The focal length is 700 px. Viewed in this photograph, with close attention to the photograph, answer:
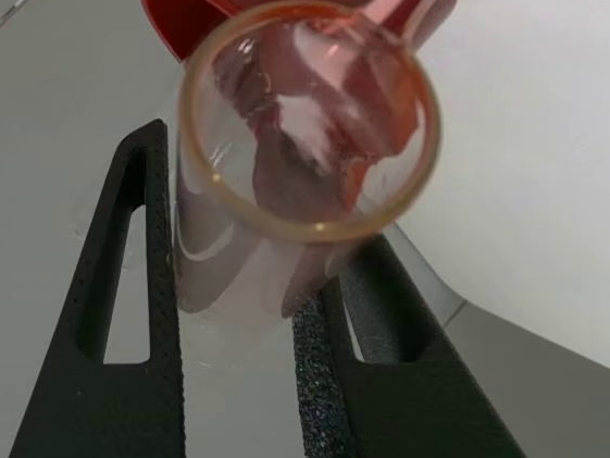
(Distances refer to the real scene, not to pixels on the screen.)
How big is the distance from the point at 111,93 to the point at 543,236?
0.251m

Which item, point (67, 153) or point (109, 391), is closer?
point (109, 391)

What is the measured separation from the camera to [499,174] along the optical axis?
371 millimetres

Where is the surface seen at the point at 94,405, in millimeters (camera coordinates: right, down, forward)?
(-23, 19, 75)

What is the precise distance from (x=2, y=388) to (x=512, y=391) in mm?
462

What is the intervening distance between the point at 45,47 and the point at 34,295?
0.152 m

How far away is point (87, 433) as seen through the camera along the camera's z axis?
0.237 feet

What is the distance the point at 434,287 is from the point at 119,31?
33.0cm

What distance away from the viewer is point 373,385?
8.3cm

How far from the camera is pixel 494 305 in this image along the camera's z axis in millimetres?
548

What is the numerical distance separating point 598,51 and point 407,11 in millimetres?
78

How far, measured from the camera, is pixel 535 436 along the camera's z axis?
0.731 m

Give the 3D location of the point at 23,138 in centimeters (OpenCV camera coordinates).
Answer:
(-16.3, -5.2, 38.4)

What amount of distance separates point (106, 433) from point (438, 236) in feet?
1.480

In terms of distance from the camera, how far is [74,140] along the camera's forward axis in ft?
1.317

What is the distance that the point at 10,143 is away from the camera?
1.250ft

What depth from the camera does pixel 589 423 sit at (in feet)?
2.534

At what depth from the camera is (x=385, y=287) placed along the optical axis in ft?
0.319

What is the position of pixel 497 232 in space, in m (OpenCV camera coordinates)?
(0.107, 0.001, 0.434)
